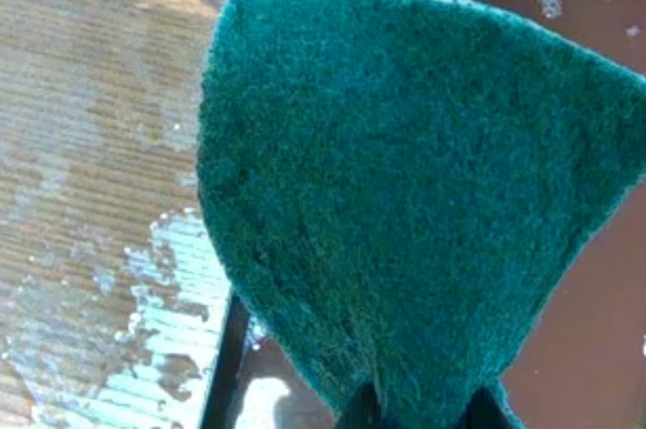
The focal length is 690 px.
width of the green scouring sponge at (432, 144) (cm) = 5.7
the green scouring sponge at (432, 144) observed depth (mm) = 89
